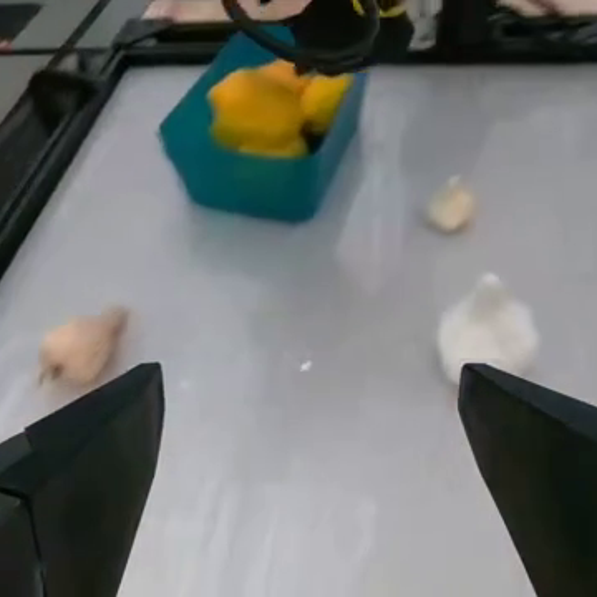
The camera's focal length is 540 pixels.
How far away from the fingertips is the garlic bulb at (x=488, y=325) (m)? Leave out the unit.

0.213

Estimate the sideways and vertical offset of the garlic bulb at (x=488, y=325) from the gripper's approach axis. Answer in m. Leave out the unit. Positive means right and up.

(0.111, -0.055)

